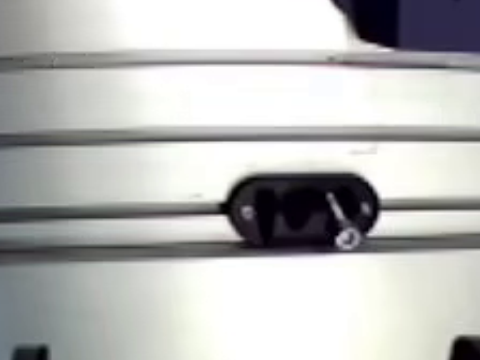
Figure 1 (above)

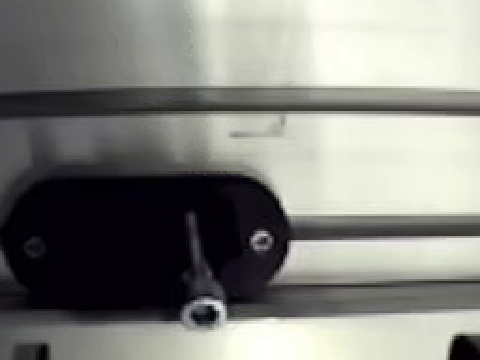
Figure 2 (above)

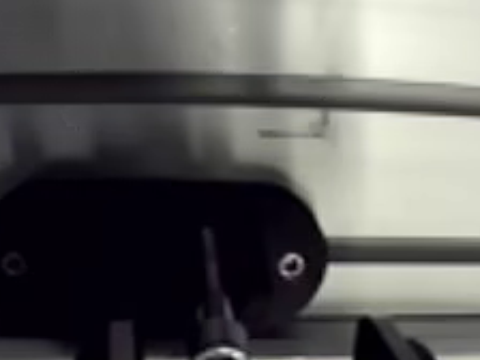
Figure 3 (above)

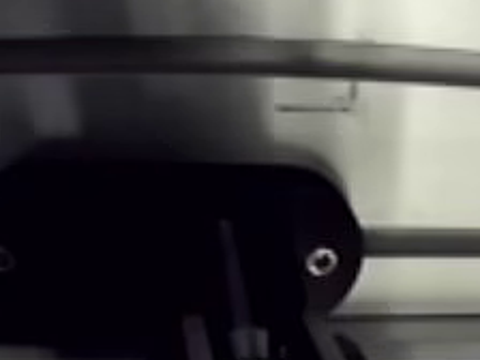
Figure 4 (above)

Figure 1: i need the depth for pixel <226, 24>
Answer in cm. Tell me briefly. 51.7 cm.
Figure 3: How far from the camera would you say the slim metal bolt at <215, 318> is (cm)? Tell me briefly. That's 20.7 cm.
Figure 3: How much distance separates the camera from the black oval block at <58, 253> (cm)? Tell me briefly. Roughly 23.1 cm from the viewpoint.
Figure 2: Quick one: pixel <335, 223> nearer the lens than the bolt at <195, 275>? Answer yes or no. no
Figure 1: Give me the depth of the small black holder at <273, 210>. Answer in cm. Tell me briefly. 53.8 cm.
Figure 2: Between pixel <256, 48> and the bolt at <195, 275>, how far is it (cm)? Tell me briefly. About 8.2 cm, straight-line.
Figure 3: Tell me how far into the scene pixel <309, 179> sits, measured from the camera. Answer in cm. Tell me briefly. Depth: 24.6 cm.
